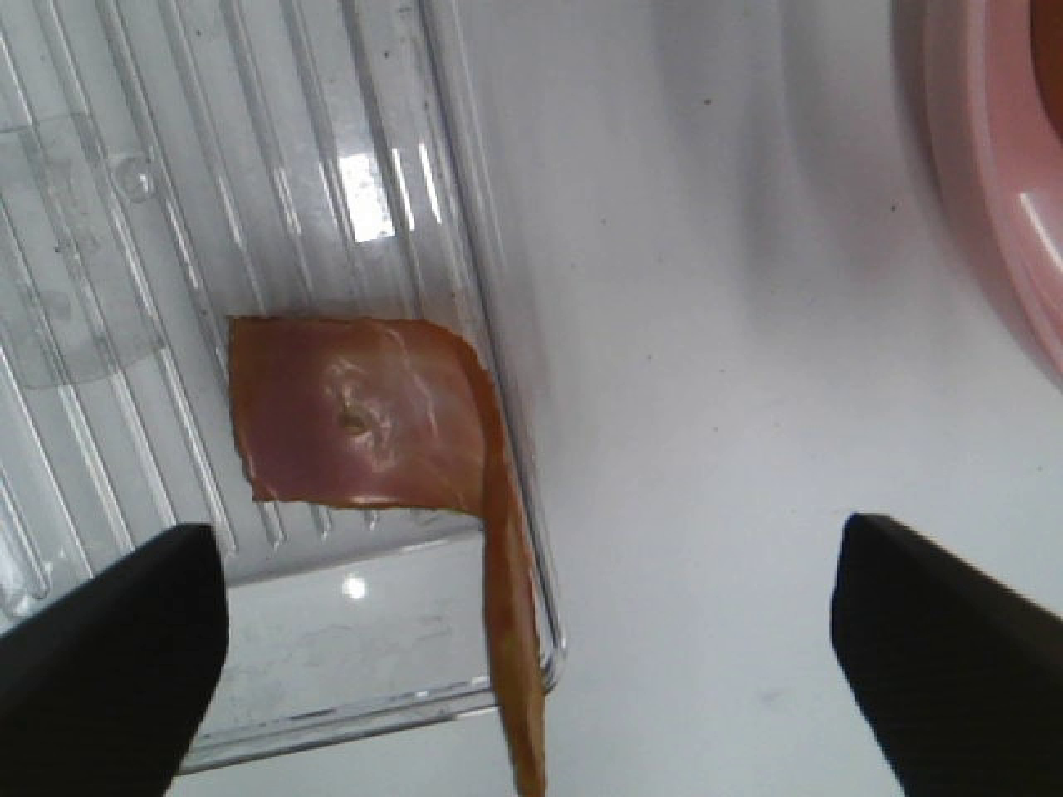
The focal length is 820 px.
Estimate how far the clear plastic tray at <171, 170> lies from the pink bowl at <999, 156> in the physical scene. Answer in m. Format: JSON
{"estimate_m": 0.166}
